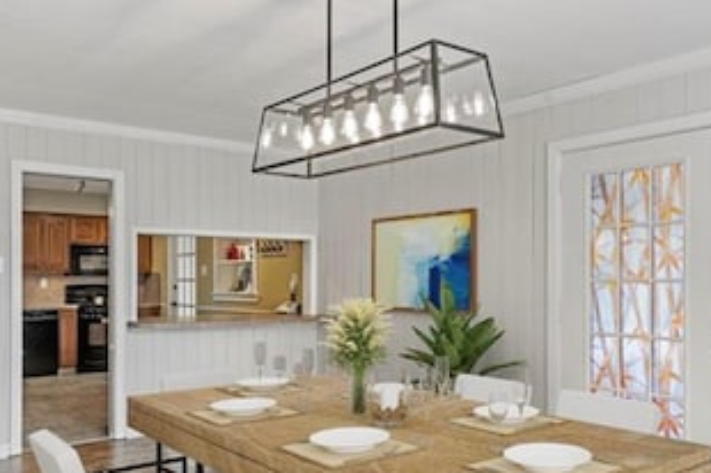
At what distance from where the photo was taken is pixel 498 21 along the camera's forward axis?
342 centimetres

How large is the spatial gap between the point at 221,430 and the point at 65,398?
5.34 m

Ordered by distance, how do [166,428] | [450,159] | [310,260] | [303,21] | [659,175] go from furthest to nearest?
[310,260], [450,159], [659,175], [303,21], [166,428]

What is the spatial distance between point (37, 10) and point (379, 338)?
83.9 inches

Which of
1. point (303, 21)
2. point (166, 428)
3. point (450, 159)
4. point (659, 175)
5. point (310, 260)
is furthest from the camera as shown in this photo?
point (310, 260)

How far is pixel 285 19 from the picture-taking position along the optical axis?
3314mm

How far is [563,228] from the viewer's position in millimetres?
4544

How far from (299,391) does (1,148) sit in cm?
321

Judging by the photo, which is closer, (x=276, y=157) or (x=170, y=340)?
(x=276, y=157)

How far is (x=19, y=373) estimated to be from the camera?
482cm

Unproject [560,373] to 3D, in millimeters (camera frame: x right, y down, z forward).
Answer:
(1261, 857, 4485)

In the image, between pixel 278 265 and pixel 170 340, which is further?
pixel 278 265

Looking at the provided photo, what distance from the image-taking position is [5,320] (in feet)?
15.8

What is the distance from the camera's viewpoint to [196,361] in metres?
5.79

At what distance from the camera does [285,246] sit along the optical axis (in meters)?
7.36

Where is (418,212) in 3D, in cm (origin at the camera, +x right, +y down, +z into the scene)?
(47, -17, 556)

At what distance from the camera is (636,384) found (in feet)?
13.7

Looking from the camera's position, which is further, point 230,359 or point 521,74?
point 230,359

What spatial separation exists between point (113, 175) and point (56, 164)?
0.43m

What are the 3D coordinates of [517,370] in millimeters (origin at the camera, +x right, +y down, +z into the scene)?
(1060, 901, 4778)

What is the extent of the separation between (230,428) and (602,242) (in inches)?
111

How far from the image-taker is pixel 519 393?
2726mm

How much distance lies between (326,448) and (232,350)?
4103mm
